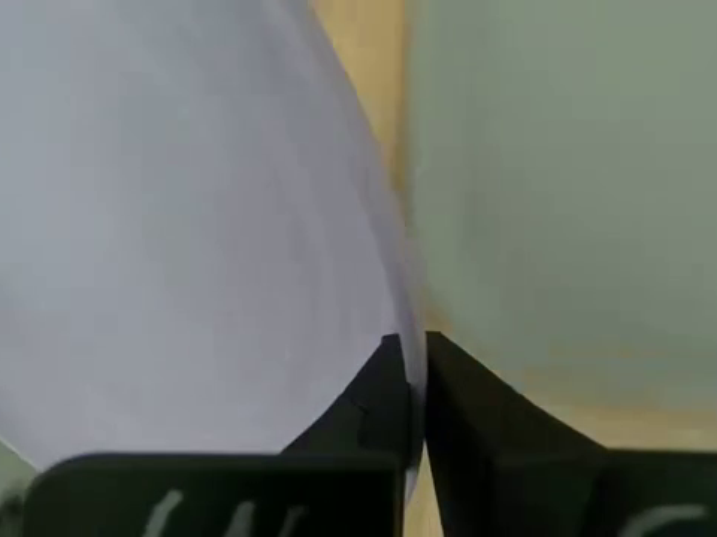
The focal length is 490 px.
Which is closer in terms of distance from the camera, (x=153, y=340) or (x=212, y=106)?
(x=212, y=106)

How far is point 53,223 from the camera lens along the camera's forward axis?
15.6 centimetres

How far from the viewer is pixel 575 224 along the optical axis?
0.20 metres

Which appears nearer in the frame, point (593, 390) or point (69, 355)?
point (69, 355)

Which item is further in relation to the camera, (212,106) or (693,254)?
(693,254)

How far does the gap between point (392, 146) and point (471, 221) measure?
56 mm

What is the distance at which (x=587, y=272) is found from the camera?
203mm

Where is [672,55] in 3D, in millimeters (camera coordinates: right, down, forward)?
(123, -83, 189)

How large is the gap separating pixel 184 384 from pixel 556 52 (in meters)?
0.20

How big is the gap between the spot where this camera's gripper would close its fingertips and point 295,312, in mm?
43

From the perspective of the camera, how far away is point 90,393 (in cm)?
17.0

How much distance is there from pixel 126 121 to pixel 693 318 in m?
0.21

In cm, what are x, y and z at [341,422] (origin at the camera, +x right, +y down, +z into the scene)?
(-0.2, 2.1, 6.6)

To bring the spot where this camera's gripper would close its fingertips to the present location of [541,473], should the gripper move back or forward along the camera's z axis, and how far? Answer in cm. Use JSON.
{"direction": "back", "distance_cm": 6.4}

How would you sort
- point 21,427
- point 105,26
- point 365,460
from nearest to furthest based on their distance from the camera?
1. point 365,460
2. point 105,26
3. point 21,427

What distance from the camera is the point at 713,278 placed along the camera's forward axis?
0.601 feet

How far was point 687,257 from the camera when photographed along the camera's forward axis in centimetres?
18.7

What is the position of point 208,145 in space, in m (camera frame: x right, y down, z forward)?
(-0.041, -0.034, 0.134)

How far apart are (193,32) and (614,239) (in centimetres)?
17.2

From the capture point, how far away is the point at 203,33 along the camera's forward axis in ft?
0.41

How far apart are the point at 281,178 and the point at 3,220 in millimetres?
102

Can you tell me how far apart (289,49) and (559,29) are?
0.471 feet

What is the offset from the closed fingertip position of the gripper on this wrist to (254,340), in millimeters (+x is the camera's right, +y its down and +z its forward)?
(-42, 2, 38)

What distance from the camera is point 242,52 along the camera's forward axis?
124mm

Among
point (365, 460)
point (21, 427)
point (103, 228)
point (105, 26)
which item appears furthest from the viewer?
point (21, 427)

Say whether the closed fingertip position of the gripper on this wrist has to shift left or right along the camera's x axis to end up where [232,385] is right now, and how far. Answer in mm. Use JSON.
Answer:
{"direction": "left", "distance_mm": 50}

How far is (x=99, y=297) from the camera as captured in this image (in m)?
0.16
